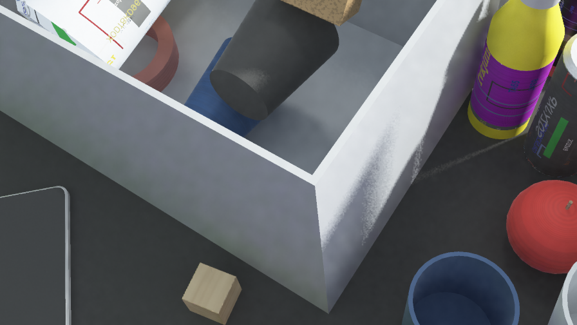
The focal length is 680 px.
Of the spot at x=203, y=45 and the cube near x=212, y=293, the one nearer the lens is the cube near x=212, y=293.
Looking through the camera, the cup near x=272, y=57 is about 49.5 cm away.
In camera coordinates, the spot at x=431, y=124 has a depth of 53.0 cm.
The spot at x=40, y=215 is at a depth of 58.4 cm.
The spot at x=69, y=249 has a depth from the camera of 57.1 cm.
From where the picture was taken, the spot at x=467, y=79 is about 57.4 cm away.
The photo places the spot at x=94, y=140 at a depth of 53.0 cm.
